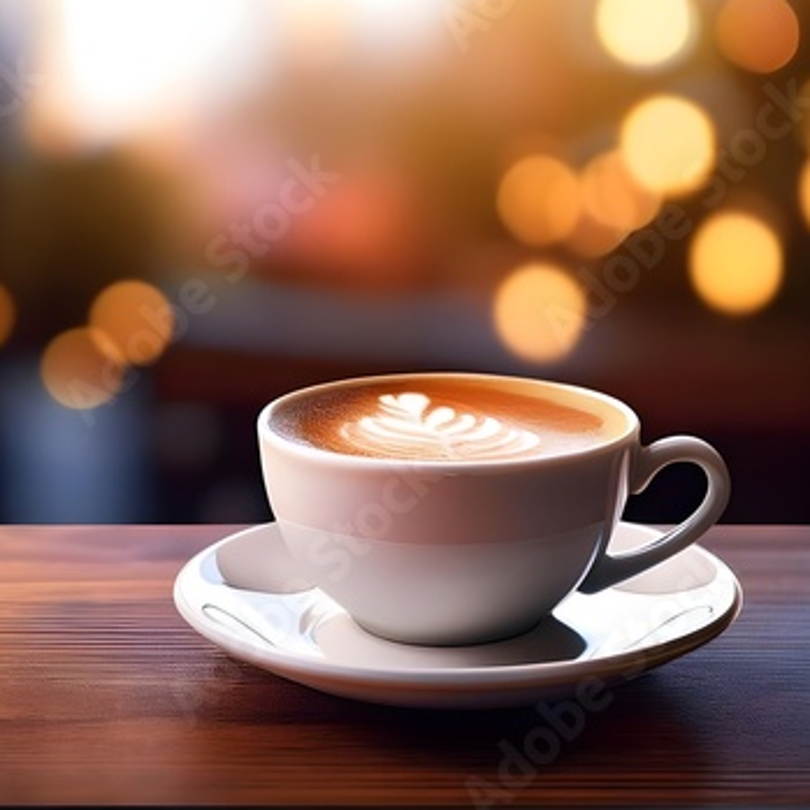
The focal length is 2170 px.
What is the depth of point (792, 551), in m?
0.699
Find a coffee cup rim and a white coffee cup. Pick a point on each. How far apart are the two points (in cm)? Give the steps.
Coffee cup rim: at (446, 465), depth ≈ 56.0 cm
White coffee cup: at (463, 497), depth ≈ 56.0 cm
Gap in the image plane ≈ 0.9 cm
Depth gap = 56.0 − 56.0 = 0.0 cm
Total distance = √(gap in the image plane² + depth gap²) = √(0.9² + 0.0²) = 0.9 cm
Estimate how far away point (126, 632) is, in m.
0.628
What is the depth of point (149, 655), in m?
0.608
